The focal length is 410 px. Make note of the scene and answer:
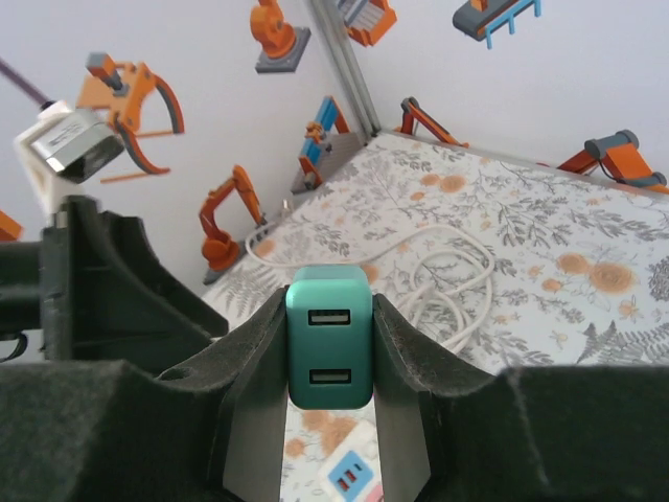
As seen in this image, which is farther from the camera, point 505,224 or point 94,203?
point 505,224

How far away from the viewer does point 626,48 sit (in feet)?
1.422

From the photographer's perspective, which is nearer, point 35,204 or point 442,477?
point 442,477

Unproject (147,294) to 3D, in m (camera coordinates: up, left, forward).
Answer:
(-0.025, 0.106, 0.229)

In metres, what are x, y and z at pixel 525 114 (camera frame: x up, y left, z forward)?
(0.193, -0.271, 0.586)

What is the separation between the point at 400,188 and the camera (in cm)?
68.2

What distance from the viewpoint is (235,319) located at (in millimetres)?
633

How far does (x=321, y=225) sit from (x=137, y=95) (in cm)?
34.0

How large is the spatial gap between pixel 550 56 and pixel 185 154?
1.787 feet

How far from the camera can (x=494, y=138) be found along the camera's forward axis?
25.96 inches

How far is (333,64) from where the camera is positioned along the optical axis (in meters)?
0.773

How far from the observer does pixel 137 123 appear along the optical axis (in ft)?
2.005

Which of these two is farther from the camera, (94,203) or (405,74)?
(405,74)

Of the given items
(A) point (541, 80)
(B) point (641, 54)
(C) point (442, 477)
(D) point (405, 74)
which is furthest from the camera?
(D) point (405, 74)

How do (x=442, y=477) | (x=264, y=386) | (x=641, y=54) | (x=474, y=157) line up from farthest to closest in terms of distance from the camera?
(x=474, y=157) > (x=641, y=54) > (x=264, y=386) > (x=442, y=477)

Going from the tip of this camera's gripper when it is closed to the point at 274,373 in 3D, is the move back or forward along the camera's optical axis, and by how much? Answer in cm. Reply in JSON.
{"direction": "back", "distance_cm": 4.2}

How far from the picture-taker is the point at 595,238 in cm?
48.1

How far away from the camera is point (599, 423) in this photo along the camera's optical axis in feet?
0.104

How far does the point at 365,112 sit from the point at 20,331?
2.377ft

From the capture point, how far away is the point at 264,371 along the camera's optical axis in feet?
0.306

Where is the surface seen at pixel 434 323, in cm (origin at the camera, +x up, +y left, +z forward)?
(-8.9, -11.7, 49.3)

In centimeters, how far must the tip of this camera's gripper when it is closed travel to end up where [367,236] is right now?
49.3

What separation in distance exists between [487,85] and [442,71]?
8.1 centimetres

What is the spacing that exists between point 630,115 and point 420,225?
0.284m

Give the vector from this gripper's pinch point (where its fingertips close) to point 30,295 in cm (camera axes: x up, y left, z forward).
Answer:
(-0.8, 17.8, 9.1)

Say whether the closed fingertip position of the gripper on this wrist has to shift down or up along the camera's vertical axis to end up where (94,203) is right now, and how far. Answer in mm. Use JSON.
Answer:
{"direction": "up", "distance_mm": 44}

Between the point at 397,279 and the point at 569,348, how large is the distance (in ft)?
0.718
